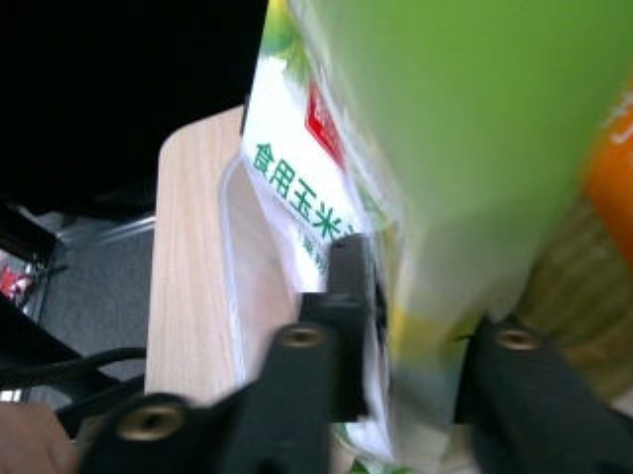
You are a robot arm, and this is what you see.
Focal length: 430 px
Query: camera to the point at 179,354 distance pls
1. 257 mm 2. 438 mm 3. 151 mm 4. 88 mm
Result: 1. 257 mm
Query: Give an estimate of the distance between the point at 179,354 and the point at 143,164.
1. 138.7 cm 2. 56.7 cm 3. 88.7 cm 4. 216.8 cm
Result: 3. 88.7 cm
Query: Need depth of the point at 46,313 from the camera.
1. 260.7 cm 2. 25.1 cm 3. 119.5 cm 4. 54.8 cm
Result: 3. 119.5 cm
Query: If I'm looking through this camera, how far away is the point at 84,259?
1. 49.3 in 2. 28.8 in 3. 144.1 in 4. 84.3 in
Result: 1. 49.3 in
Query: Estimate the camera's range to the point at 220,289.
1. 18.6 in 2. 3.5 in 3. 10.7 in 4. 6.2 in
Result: 3. 10.7 in
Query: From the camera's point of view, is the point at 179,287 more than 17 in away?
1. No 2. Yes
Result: 1. No
